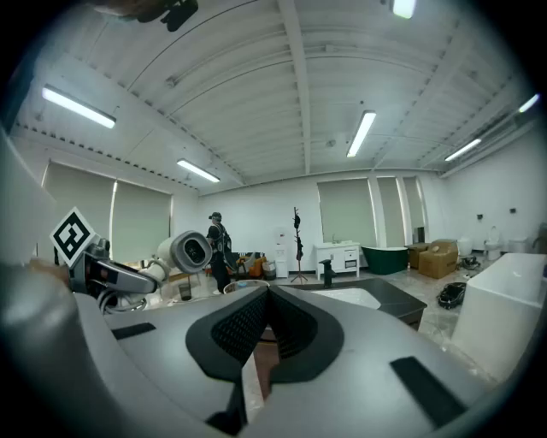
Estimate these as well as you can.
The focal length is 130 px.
In this picture, how far from the camera is the dryer seen at (190, 252)? Roughly is fine.
Answer:
approx. 19 cm
Measure how much further back the surface at (309, 189) is relative to the surface at (253, 156). Roughly is fine.
Answer:
approx. 77 cm
How far off is the surface at (375, 133) from whoever took this picture? Roughly is fine.
Answer:
approx. 176 cm
Find the depth of the surface at (226, 158). Roughly is fine.
Answer:
approx. 255 cm
How far from the camera would you say the surface at (325, 162) is? Roughly is fine.
Answer:
approx. 294 cm
the depth at the surface at (217, 193)? Roughly is fine.
Answer:
approx. 398 cm
